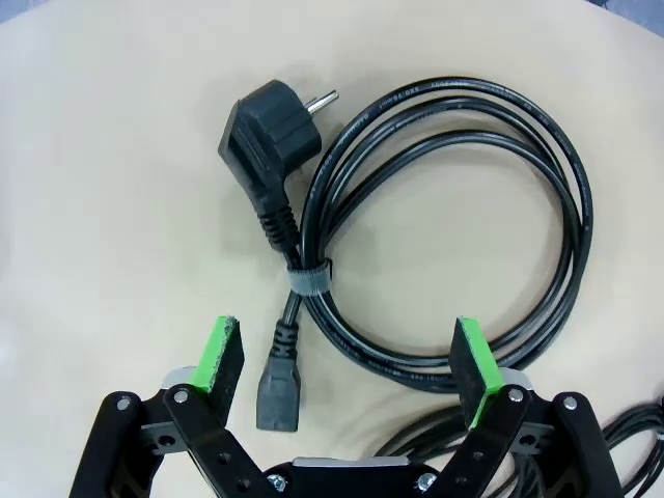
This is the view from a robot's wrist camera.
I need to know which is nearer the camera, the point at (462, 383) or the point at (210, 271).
the point at (462, 383)
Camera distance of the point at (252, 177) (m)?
0.142 m
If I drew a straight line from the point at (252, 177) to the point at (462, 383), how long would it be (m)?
0.110 m
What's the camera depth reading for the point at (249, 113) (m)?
0.130 m
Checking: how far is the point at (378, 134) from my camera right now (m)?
0.151 m
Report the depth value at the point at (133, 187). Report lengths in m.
0.170 m
